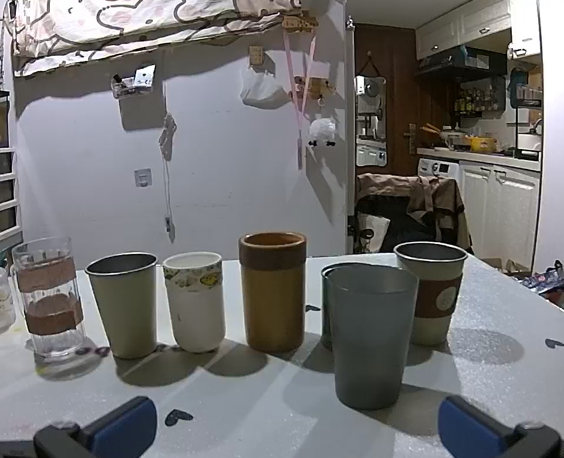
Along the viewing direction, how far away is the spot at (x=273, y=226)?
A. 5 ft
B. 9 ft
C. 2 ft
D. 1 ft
A
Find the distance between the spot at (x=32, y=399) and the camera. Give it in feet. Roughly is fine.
1 ft
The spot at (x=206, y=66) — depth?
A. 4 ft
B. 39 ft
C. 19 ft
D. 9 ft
A
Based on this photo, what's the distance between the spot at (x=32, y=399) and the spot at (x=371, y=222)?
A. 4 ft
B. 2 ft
A
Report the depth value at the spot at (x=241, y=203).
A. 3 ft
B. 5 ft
B
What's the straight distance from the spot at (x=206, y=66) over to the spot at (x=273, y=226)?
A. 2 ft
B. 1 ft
A
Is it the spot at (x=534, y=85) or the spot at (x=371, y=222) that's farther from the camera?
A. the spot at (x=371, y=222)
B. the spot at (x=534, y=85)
B
